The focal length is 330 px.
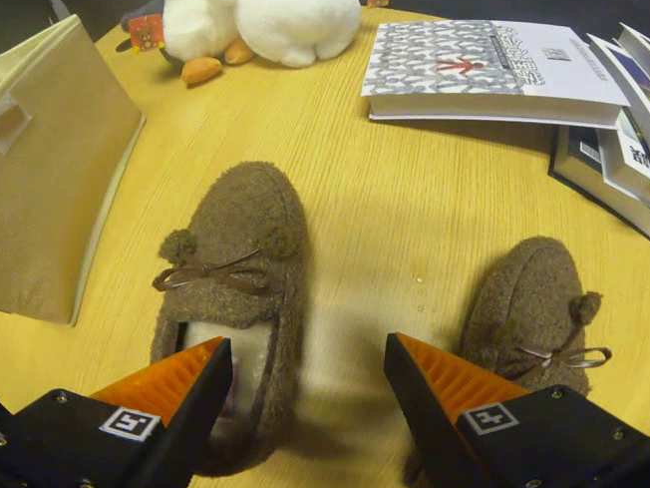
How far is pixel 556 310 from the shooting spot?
0.150m

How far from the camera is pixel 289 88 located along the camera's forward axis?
308mm

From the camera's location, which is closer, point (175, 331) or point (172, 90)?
point (175, 331)

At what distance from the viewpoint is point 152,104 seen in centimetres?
32.4

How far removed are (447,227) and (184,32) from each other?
1.122 feet

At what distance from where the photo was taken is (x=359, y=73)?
0.309 m

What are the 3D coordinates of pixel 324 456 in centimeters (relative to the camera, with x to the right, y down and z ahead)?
(0.2, 17.4, 18.5)

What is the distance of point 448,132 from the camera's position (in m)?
0.272

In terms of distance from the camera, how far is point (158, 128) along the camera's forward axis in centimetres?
30.6

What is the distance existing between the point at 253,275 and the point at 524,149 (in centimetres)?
27.5

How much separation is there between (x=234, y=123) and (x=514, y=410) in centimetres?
33.0

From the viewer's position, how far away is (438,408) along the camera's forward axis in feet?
0.284

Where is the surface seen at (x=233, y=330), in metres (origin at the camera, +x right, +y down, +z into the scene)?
(-0.046, 0.052, 0.158)

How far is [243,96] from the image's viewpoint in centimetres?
30.9

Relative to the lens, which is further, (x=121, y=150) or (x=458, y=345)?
(x=121, y=150)

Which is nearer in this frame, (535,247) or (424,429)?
(424,429)

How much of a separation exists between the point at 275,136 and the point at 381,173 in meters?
0.107

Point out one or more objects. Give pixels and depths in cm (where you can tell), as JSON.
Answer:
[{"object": "round wooden table", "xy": [397, 180], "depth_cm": 25.8}, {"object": "beige fabric storage box", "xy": [23, 172]}, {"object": "flat book", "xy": [487, 71], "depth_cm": 22.4}]
